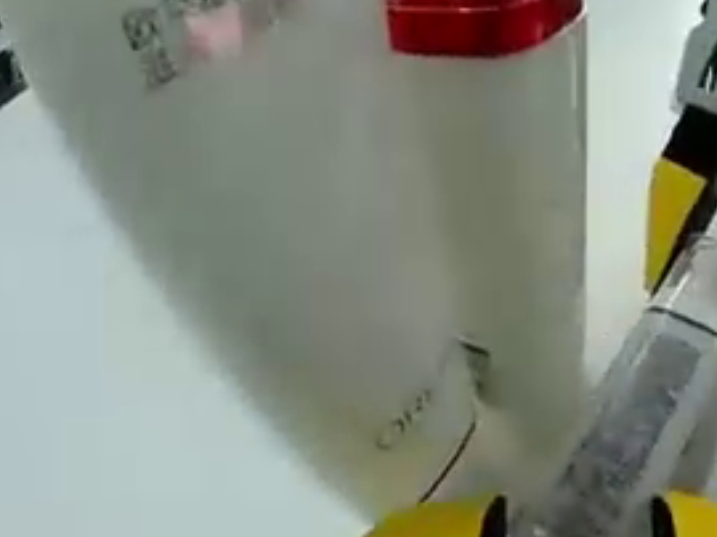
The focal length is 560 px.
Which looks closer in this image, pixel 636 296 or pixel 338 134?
pixel 338 134

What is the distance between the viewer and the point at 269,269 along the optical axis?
7.8 cm

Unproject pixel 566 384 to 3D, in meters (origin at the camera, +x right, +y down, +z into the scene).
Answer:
(0.058, 0.034, 0.149)

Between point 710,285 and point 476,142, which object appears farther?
point 710,285

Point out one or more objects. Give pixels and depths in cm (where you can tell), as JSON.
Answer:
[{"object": "white table", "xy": [14, 365]}, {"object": "tall white bottle", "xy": [492, 99], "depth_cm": 9.3}, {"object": "big white tube", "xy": [213, 73], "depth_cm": 6.0}]

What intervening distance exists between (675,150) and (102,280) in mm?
283

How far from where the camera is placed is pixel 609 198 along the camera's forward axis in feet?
0.75

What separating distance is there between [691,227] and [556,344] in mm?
74

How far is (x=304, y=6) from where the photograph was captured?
65mm

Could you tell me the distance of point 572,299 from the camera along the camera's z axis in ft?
0.44

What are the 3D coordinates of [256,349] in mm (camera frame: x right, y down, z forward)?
(-16, 12, 83)

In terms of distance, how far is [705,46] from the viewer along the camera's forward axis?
156 millimetres

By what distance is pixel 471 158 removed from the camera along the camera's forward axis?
0.334 ft

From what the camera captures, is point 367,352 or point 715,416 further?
point 715,416

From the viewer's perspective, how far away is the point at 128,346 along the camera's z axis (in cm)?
24.2

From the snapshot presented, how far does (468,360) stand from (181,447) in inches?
4.67

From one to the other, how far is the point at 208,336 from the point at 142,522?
0.14 m

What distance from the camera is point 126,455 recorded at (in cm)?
19.8
